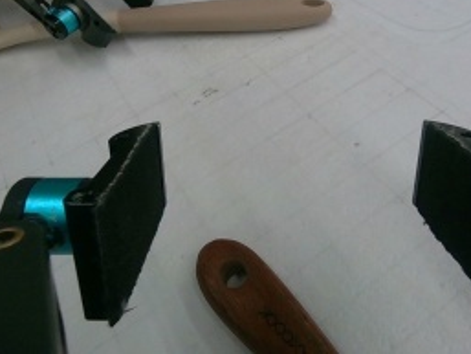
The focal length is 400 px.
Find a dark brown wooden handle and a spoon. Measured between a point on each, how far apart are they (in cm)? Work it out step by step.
Dark brown wooden handle: pixel (264, 307), depth ≈ 13.0 cm
Spoon: pixel (217, 15), depth ≈ 23.7 cm
Offset across the image ≈ 12.9 cm
Depth offset = 23.7 - 13.0 = 10.7 cm
Straight-line distance = √(offset across the image² + depth offset²) = √(12.9² + 10.7²) = 16.8 cm
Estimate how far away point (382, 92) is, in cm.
19.8
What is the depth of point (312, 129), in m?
0.190
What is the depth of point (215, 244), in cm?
14.8
